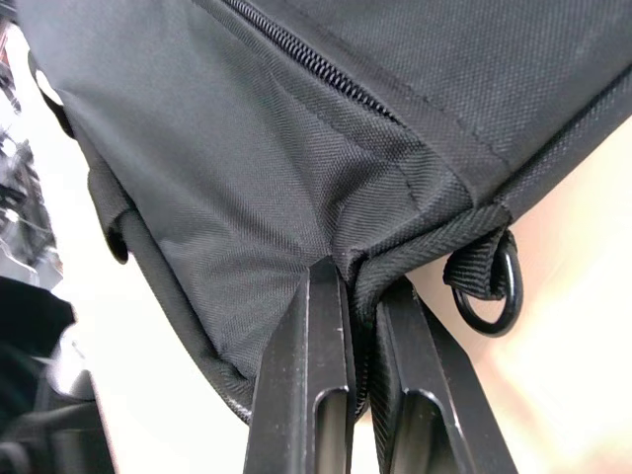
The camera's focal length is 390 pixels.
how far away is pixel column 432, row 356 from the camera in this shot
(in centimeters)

6.4 centimeters

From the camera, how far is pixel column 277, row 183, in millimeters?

113 millimeters

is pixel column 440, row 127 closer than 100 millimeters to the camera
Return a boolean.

true

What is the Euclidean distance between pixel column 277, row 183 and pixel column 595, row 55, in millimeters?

78 millimeters

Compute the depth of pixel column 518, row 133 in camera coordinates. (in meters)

0.069 meters

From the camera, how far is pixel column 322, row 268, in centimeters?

8.3 centimeters

